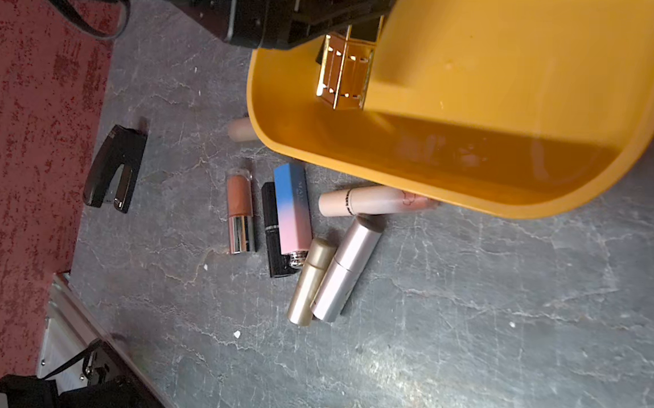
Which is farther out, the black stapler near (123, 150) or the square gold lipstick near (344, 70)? the black stapler
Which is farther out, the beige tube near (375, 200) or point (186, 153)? point (186, 153)
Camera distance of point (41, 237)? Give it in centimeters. 66.2 cm
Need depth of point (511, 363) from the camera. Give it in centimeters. 21.2 cm
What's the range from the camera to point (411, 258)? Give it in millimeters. 262 mm
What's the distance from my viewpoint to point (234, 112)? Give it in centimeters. 40.9 cm
